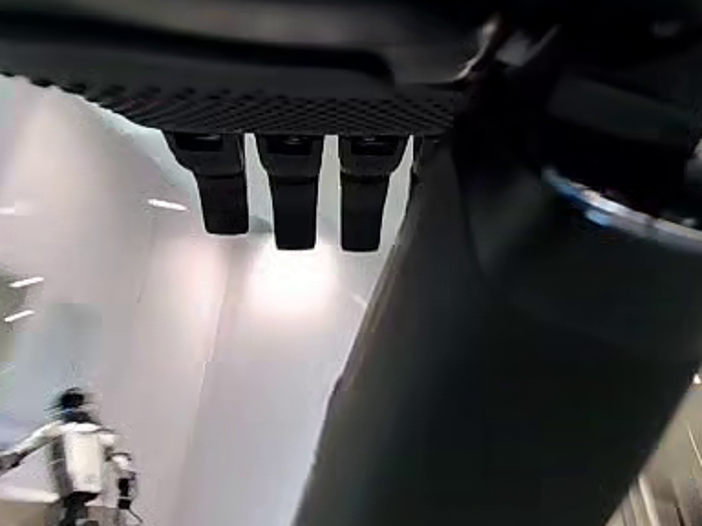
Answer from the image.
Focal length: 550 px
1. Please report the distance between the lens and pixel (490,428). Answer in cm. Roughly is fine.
8 centimeters
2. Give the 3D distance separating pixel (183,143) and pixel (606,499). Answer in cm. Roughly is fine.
11 centimeters
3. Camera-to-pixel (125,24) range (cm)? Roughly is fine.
6 centimeters
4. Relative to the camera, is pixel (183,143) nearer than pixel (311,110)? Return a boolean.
false
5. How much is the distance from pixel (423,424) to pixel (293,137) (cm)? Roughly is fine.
8 centimeters
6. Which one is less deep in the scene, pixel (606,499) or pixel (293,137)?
pixel (606,499)
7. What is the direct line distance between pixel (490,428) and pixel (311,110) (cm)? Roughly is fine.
5 centimeters
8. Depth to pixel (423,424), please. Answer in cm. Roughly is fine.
8 centimeters
